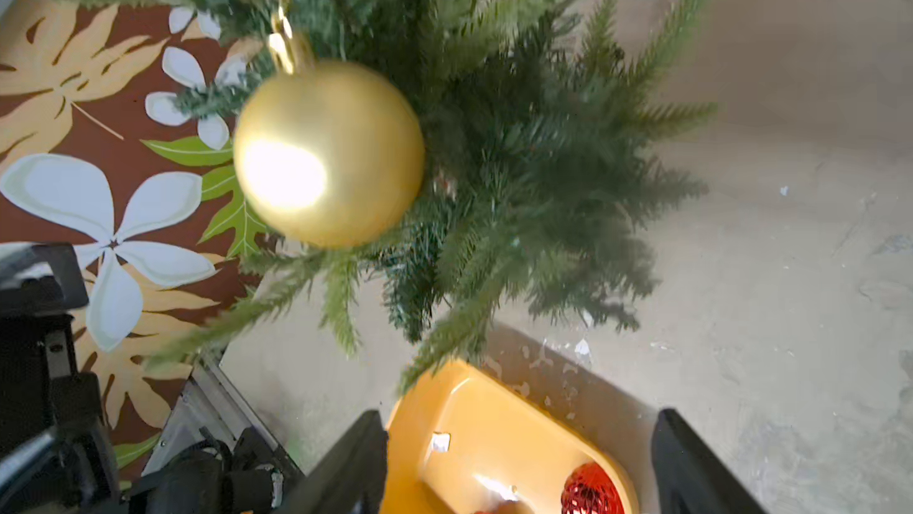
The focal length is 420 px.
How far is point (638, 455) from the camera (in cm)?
36.2
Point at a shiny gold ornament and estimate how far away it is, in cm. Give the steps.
Location: (329, 154)
Edge pixels: (255, 212), (371, 70)
Span in the image = sqrt((371 - 255)**2 + (212 - 70)**2) = 183 px
Physical span ~ 5.3 cm
Depth = focal length * physical span / span in the image = 420 * 5.3 / 183 = 12.2 cm
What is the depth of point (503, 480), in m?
0.406
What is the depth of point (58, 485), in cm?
19.8
